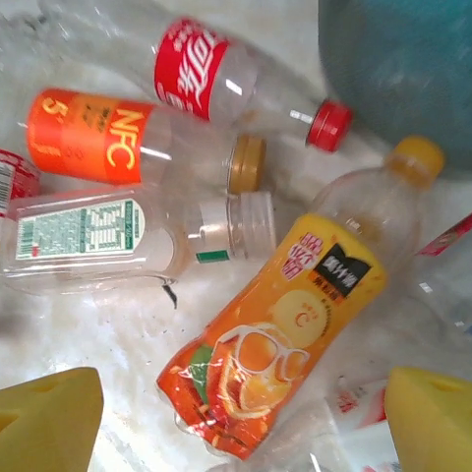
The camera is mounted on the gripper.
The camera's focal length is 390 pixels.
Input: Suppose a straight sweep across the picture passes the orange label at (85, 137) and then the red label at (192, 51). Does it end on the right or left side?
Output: right
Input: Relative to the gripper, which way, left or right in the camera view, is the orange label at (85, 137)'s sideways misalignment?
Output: left
